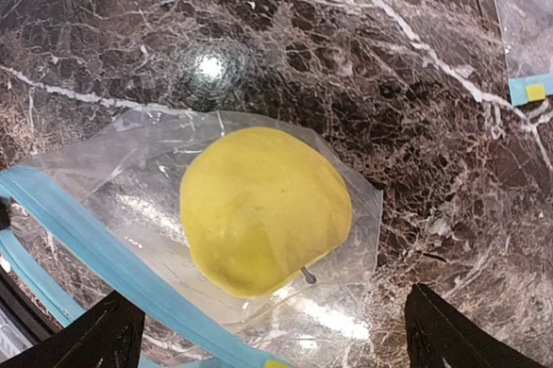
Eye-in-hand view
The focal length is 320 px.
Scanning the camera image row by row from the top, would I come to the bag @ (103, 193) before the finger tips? Yes.
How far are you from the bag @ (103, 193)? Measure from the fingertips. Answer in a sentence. The distance separating the bag @ (103, 193) from the fingertips is 16.9 centimeters.
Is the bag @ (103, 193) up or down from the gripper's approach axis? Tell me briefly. It's down.
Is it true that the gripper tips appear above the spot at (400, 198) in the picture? No.
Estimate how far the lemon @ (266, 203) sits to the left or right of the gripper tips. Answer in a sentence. The side offset from the fingertips to the lemon @ (266, 203) works out to 0.3 centimeters left.
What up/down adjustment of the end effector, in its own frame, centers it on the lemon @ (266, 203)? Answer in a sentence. In the tool frame, the up-or-down offset from the tool line to the lemon @ (266, 203) is 1.9 centimeters up.
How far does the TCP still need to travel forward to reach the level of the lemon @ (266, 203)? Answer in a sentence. The along-axis distance from the fingertips to the lemon @ (266, 203) works out to 3.0 centimeters.
